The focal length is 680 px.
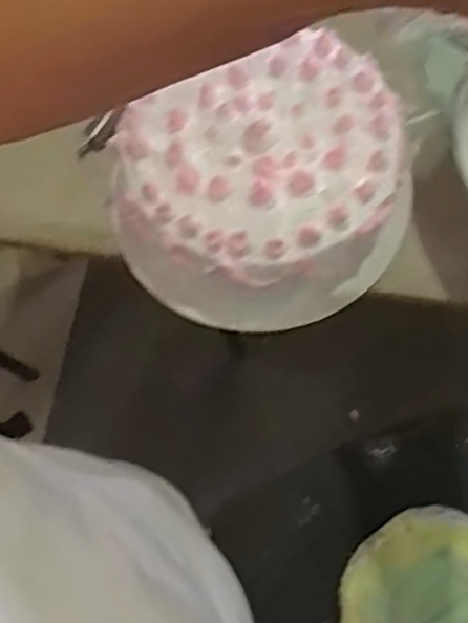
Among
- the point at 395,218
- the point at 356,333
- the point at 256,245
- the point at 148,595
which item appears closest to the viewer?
the point at 148,595

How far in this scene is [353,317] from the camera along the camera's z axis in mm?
1101

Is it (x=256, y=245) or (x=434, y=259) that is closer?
(x=256, y=245)

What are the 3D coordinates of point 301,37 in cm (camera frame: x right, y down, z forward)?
(5.2, -20.6, 51.5)

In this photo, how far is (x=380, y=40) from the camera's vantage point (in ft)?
1.997

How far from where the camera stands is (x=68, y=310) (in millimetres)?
1331

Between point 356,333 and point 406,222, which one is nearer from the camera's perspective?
point 406,222

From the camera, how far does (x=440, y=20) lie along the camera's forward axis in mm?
590

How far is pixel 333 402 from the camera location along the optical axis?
1085 mm

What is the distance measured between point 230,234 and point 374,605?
339mm

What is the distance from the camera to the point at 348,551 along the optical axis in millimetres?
576

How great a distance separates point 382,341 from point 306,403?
0.523 ft

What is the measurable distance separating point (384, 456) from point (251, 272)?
0.762 feet

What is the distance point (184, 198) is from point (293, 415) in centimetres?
67.8

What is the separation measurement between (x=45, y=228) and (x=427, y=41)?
370mm

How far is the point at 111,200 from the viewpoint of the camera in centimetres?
57.7

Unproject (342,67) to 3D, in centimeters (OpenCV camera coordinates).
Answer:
(8.2, -18.3, 50.8)

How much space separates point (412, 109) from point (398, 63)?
0.055 metres

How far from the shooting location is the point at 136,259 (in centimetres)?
56.5

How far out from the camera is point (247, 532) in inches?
23.58

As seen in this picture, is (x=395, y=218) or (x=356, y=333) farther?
(x=356, y=333)

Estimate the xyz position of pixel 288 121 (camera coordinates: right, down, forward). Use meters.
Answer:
(0.040, -0.140, 0.501)

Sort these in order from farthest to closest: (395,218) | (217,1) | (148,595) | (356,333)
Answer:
(356,333) > (395,218) > (148,595) > (217,1)
